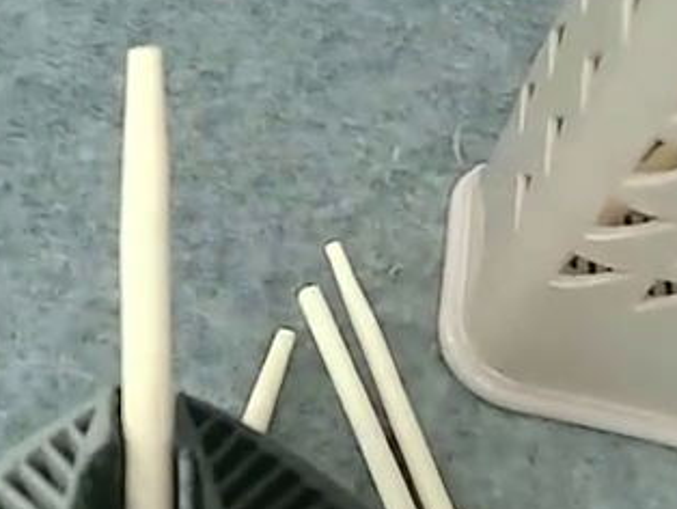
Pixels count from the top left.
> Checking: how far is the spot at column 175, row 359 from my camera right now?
0.216m
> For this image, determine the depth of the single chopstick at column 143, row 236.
0.130m
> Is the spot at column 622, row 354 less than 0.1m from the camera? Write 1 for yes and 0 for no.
0
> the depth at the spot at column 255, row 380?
0.217m
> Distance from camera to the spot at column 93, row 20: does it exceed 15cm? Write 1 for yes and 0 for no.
1
